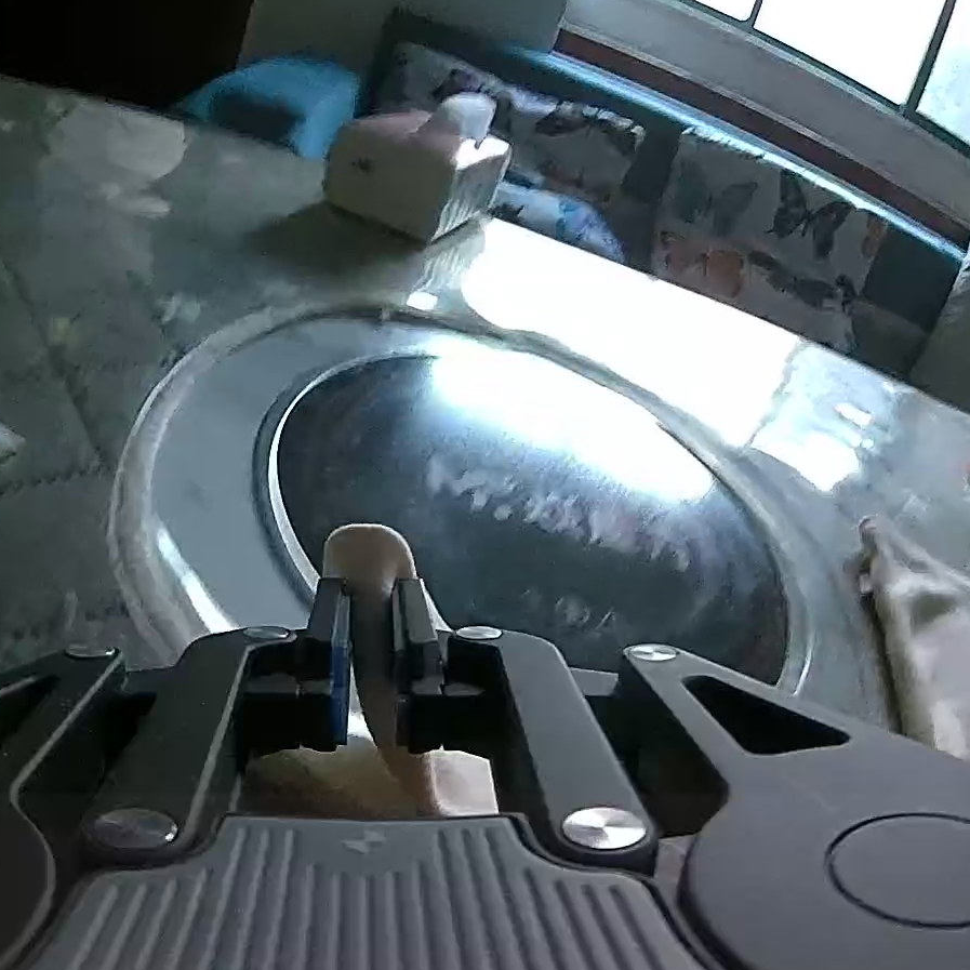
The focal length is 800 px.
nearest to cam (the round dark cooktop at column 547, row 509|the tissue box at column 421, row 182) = round dark cooktop
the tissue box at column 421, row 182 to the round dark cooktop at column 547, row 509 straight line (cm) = 25.6
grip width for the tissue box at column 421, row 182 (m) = 0.067
